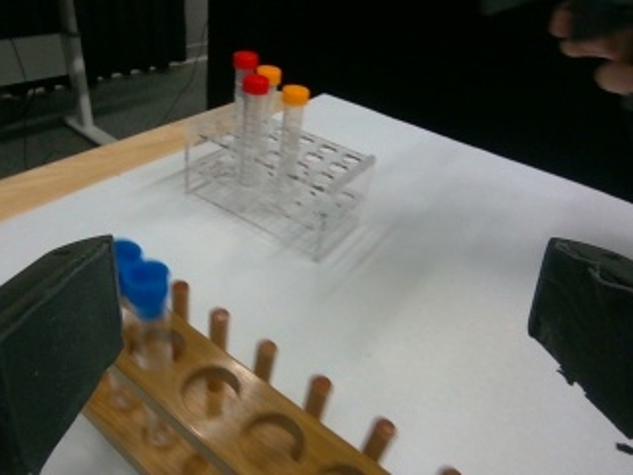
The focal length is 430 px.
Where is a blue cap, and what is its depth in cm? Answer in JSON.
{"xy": [147, 274], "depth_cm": 16.1}
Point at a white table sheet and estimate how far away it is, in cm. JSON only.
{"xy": [396, 317], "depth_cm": 32.6}
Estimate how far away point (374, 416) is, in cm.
25.8
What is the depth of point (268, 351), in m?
0.20
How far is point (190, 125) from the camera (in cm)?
38.6
